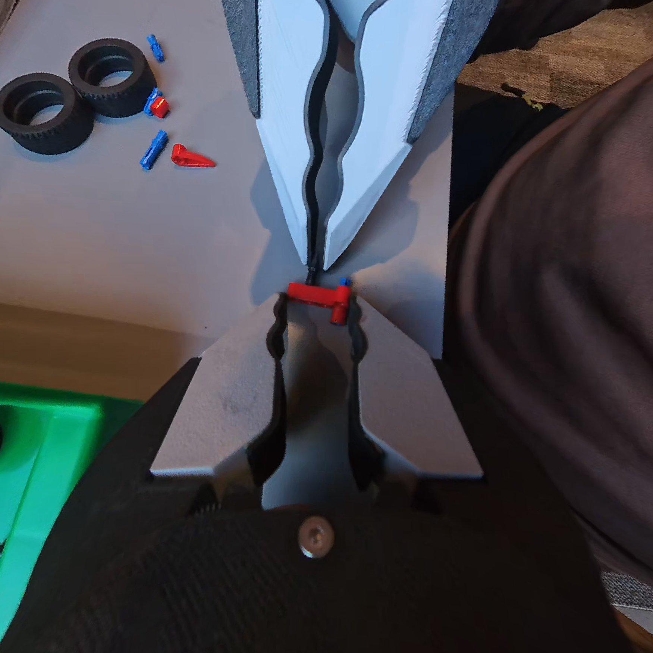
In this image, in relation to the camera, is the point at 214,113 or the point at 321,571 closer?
the point at 321,571

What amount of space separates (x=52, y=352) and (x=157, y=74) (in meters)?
0.176

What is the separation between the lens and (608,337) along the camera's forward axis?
14.4 cm

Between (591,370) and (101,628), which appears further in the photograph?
(591,370)

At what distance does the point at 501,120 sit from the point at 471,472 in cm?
35.2

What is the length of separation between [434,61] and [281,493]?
175 mm

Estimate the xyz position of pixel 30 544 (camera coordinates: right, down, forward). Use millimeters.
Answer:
(-81, 60, 80)

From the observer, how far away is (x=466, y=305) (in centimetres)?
22.5

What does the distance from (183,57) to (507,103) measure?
297mm

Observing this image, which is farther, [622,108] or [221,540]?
[622,108]

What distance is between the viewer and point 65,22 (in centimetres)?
18.9

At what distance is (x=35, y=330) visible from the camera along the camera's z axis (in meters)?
0.143

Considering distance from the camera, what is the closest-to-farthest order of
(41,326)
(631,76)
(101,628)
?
(101,628)
(41,326)
(631,76)

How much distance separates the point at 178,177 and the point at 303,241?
0.089m

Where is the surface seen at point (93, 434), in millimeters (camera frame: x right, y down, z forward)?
(-70, 33, 88)

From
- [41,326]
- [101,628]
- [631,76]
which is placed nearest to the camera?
[101,628]

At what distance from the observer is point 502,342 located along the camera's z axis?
0.199 metres

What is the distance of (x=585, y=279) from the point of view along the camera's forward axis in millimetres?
151

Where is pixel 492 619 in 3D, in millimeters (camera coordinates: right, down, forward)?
(23, 40, 42)

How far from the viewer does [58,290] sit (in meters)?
0.149

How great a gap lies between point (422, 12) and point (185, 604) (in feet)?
0.514

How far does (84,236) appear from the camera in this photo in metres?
0.156

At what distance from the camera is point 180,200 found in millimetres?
165
